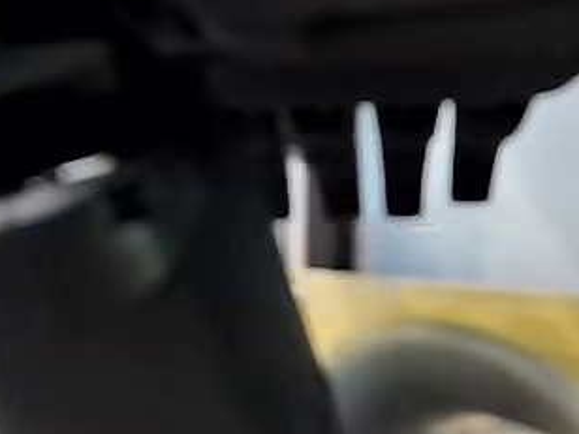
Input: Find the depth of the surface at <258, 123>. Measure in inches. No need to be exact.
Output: ~3 in
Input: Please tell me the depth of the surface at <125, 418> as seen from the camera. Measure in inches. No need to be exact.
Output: ~3 in
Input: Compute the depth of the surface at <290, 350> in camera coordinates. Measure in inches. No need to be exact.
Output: ~3 in
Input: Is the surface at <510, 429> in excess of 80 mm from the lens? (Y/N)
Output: Y
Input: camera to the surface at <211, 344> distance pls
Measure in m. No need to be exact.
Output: ~0.07 m
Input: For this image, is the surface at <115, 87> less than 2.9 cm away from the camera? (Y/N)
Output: N
